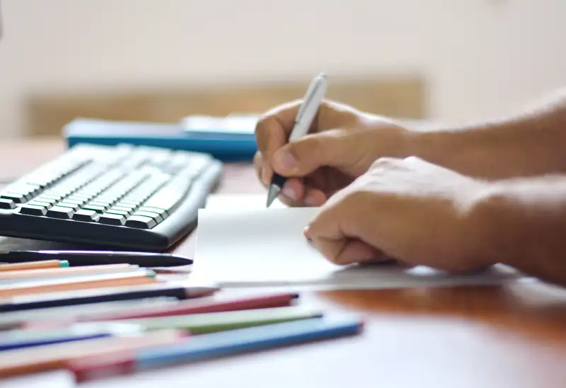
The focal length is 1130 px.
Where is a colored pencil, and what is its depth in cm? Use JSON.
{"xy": [215, 345], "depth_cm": 54.3}
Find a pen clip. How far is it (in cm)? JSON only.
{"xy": [310, 95], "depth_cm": 88.4}
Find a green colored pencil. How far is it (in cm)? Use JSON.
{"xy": [225, 318], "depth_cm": 56.5}
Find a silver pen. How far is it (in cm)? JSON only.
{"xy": [301, 126], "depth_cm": 87.4}
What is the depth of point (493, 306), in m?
0.607
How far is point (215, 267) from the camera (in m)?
0.675
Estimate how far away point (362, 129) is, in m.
0.856
